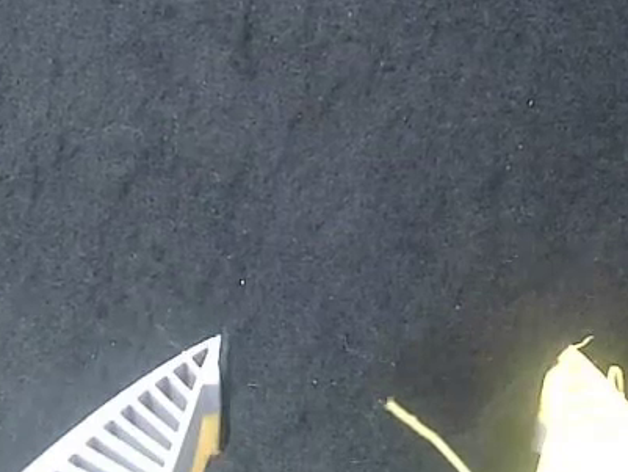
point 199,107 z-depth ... 204 millimeters
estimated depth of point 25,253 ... 203 millimeters
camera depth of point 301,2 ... 206 millimeters
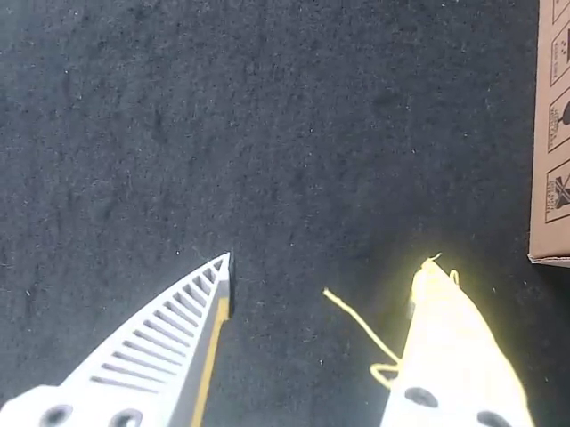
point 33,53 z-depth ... 233 millimeters
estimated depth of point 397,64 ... 204 millimeters
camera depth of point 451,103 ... 197 millimeters
